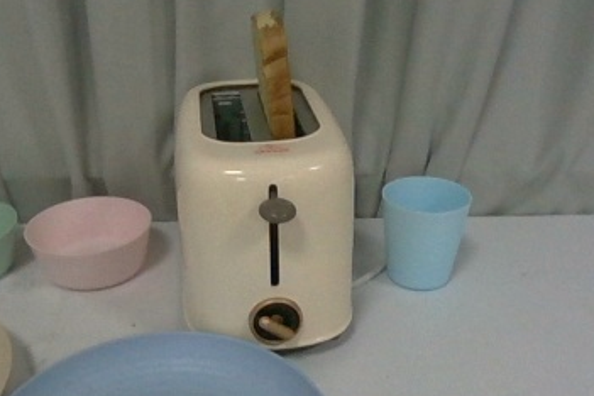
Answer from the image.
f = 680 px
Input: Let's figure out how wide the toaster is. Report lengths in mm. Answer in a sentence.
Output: The toaster has a width of 125mm.
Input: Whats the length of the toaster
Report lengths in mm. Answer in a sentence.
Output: The true length of the toaster, not its pixel size, is 182mm.
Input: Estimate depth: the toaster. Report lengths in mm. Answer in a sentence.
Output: Measured from the camera, the toaster is 444mm away.
